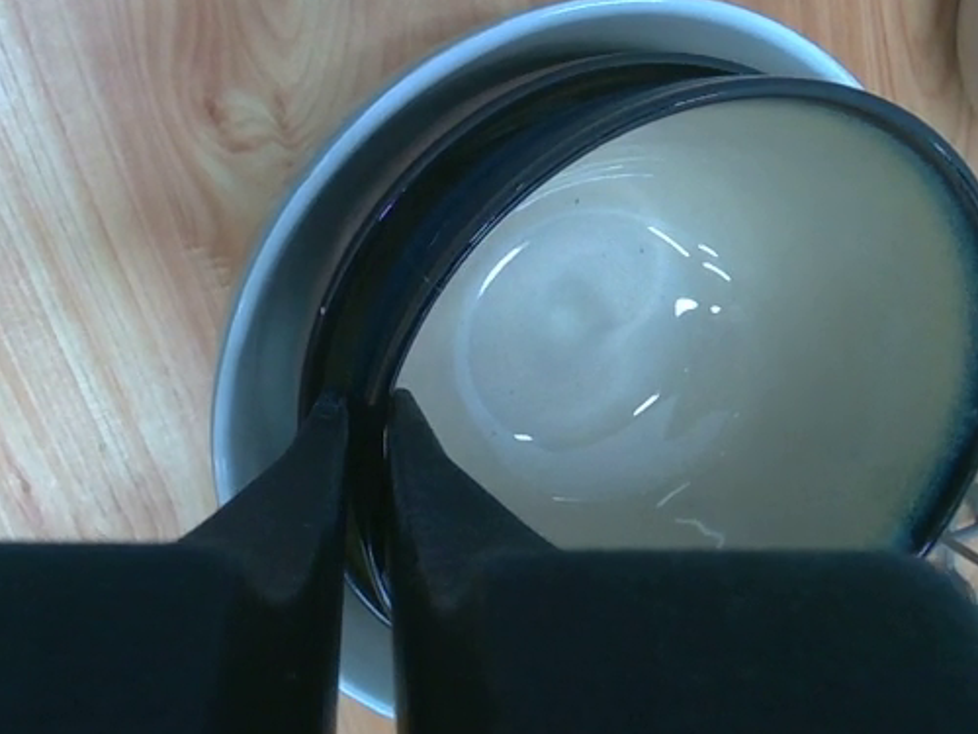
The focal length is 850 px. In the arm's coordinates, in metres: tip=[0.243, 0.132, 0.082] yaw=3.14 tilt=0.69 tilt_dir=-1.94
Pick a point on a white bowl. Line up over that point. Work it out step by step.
White bowl: pixel (669, 22)
Spot straight below the gripper: (289, 305)
Offset right in the picture ~ 0.054 m
Offset up in the picture ~ 0.066 m
Picture right, in the arm's axes = (cos(yaw), sin(yaw)) = (cos(3.14), sin(3.14)) = (-1.000, 0.002)
Picture up, in the arm's axes = (-sin(yaw), cos(yaw)) = (-0.002, -1.000)
Move = offset right * picture right + offset up * picture up = 0.054 * (-1.000, 0.002) + 0.066 * (-0.002, -1.000) = (-0.054, -0.066) m
New position = tip + move = (0.243, 0.132) + (-0.054, -0.066) = (0.189, 0.066) m
Length of the move = sqrt((-0.054)**2 + (-0.066)**2) = 0.085 m
Lined up before the move (within 0.02 m)? 0.085 >= 0.02, so no
